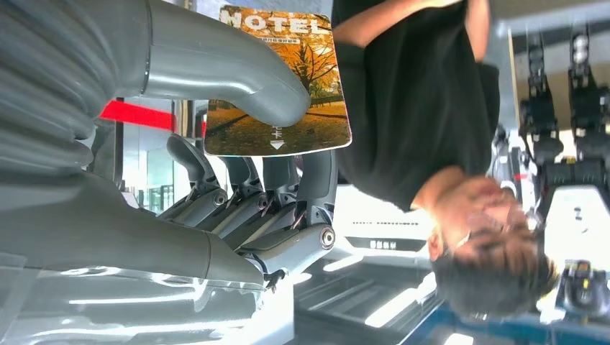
camera to the spot at column 413, row 93 distance pls roughly 0.558 metres
the depth at the spot at column 417, row 169? roughly 0.569 metres
How far is the spot at column 467, row 95 from where the picture was taken? roughly 0.567 metres
How far away from the viewer does the spot at column 436, row 175 sit? roughly 0.564 metres
Could you estimate how far the spot at column 409, row 91 is from the camera? roughly 0.561 metres
